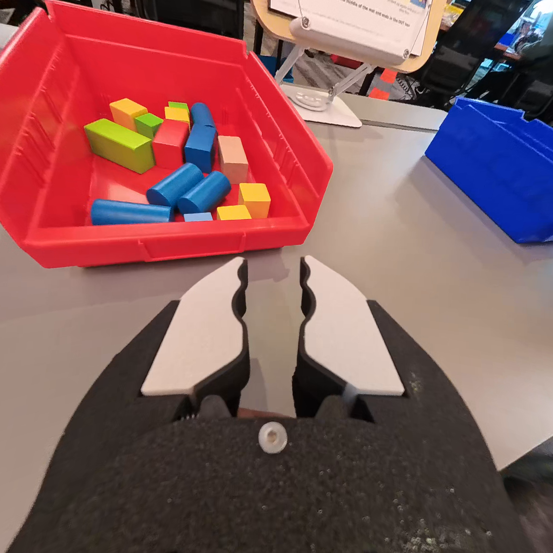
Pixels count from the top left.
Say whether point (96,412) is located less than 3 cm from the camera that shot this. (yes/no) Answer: No
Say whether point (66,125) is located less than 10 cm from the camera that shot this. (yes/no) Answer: No
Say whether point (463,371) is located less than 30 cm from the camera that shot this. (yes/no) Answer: Yes
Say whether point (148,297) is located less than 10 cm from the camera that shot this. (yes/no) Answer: No
